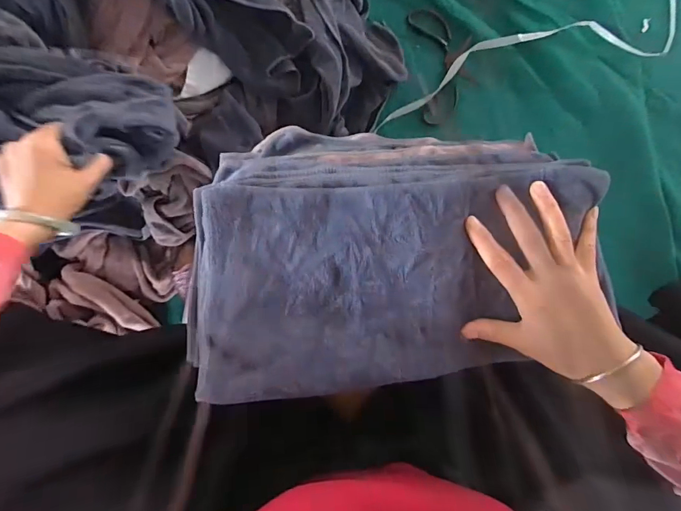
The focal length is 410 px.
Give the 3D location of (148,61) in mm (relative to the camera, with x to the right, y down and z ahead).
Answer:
(-249, -255, 540)

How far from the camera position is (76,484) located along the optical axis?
0.33m

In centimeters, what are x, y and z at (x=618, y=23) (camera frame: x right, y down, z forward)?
(53.9, -44.9, 72.8)

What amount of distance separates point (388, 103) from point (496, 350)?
1.619 ft

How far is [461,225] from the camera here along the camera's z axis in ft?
1.08

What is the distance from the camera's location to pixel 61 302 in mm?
642

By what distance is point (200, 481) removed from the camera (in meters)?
0.38

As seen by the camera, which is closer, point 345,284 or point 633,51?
point 345,284

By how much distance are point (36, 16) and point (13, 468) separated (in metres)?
0.47

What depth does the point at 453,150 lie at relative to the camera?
370mm

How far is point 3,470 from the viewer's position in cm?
30.8

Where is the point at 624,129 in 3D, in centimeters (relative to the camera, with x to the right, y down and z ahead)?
(52.7, -23.4, 70.6)

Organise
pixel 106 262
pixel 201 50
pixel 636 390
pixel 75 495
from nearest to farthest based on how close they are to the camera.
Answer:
1. pixel 636 390
2. pixel 75 495
3. pixel 201 50
4. pixel 106 262

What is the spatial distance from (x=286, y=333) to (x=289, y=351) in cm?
1.3

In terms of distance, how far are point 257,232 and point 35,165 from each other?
247 millimetres

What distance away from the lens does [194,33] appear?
0.53 meters

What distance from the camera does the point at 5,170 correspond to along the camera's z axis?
411 millimetres

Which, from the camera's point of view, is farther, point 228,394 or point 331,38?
point 331,38

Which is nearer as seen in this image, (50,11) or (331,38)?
(50,11)

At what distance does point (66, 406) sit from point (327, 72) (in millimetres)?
498

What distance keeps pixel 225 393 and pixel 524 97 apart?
712 mm

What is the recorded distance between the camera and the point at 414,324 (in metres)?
0.33

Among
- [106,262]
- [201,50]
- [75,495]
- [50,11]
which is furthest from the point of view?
[106,262]
